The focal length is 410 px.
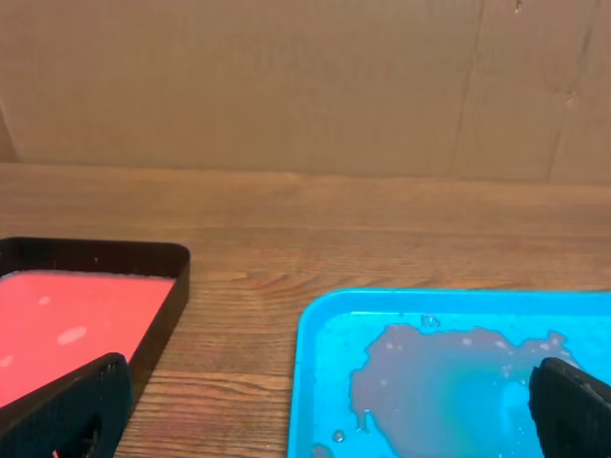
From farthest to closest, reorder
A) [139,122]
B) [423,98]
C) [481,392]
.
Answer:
1. [139,122]
2. [423,98]
3. [481,392]

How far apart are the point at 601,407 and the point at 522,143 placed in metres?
0.593

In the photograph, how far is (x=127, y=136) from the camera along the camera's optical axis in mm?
638

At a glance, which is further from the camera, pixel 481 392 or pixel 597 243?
pixel 597 243

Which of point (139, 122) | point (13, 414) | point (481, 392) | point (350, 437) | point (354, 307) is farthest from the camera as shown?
point (139, 122)

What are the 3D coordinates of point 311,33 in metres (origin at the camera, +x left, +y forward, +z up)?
(-0.008, 0.540, 0.255)

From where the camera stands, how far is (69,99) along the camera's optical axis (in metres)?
0.619

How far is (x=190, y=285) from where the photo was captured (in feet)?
1.280

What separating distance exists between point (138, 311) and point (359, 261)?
210 mm

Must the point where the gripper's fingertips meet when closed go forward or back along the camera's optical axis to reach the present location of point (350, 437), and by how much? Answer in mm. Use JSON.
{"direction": "forward", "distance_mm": 159}

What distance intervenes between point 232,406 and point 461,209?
37.6 cm

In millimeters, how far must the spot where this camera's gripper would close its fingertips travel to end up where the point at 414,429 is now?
197

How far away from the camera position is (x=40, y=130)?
0.648 metres

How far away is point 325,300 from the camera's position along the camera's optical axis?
0.343m

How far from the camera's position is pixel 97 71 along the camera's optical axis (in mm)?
595

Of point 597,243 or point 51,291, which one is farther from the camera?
point 597,243

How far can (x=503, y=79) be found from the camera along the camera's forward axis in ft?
1.772

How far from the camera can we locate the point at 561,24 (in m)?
0.501

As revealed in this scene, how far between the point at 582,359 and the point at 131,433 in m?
0.324

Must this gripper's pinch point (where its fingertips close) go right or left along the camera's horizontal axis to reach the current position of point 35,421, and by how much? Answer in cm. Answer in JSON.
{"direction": "left", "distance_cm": 4.8}

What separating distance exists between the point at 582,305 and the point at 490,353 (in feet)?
0.350

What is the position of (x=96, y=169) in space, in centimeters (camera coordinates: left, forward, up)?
(30.9, 63.2, 8.8)

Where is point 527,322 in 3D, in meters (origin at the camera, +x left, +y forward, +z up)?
(-0.188, 0.336, -0.079)

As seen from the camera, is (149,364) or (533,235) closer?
(149,364)

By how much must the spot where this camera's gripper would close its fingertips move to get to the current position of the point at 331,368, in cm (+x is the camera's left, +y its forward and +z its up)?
(-1.4, 20.4, -6.7)

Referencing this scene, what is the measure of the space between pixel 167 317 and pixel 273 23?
15.92 inches

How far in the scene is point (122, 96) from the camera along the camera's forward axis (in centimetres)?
60.8
